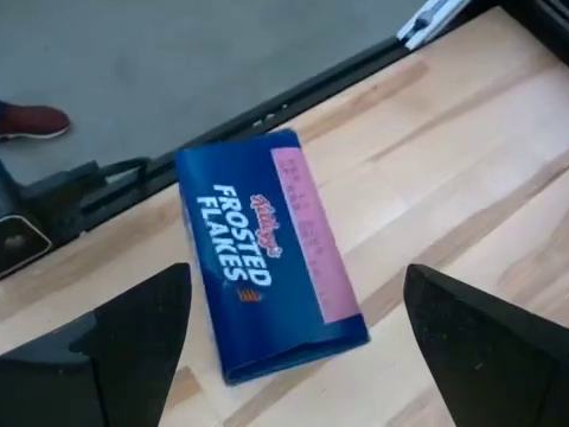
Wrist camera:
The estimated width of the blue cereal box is 3.7 centimetres.
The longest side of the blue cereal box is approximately 6.4 centimetres.
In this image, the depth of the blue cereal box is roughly 9.9 centimetres.
